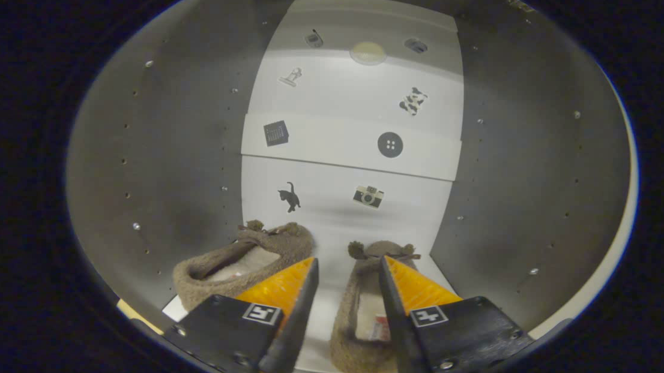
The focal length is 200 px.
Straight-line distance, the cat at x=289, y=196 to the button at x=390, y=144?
174 mm.

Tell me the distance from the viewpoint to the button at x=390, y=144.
264 mm.

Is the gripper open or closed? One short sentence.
The gripper is open.

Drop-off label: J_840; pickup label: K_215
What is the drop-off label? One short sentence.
The drop-off label is J_840.

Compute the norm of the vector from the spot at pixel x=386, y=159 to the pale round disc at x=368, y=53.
205 mm.

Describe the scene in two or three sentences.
A pair of fuzzy brown slippers sits near a gripper with orange-tipped fingers. Beyond them is a white surface with small dark pictures on it, between grey side walls with small holes and fasteners.

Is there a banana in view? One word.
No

